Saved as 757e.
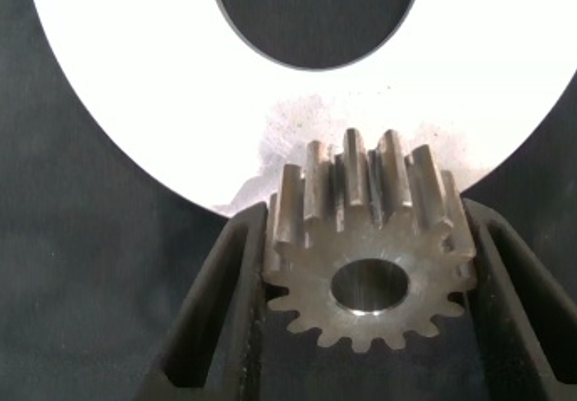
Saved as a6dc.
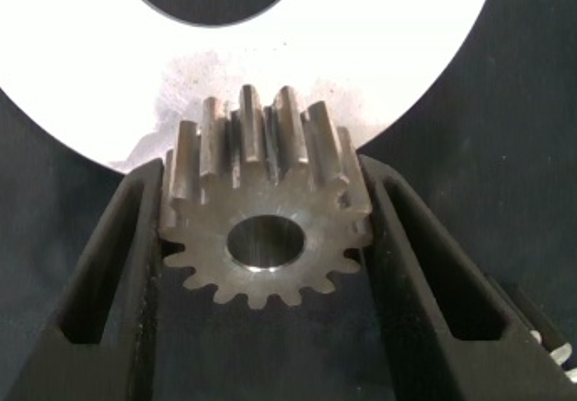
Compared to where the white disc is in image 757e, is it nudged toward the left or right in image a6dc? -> Left.
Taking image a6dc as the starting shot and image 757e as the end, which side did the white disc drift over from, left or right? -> Left.
